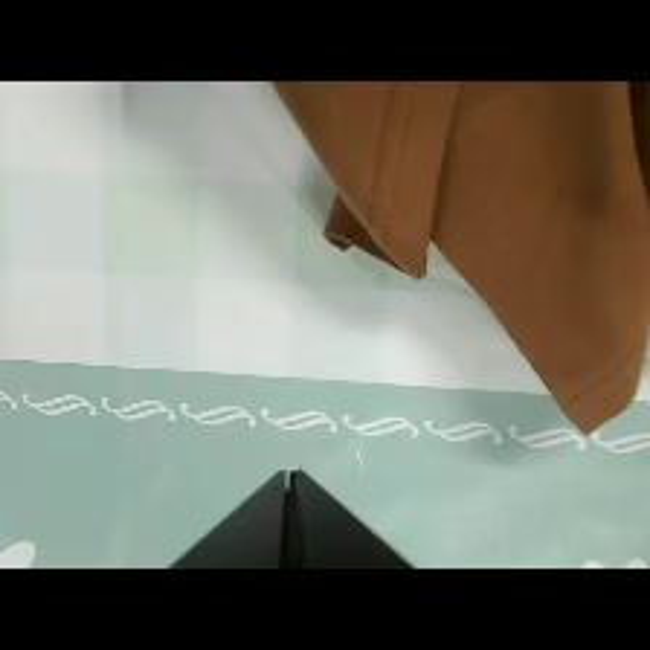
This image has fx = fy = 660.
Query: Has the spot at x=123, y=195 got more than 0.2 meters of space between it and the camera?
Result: yes
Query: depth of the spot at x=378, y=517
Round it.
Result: 0.31 meters, roughly.
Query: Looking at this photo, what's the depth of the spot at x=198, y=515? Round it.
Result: 0.31 meters, roughly.
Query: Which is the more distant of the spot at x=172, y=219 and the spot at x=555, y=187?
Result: That's the spot at x=172, y=219.
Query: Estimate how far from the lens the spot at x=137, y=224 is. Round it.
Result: It's 0.28 meters away.
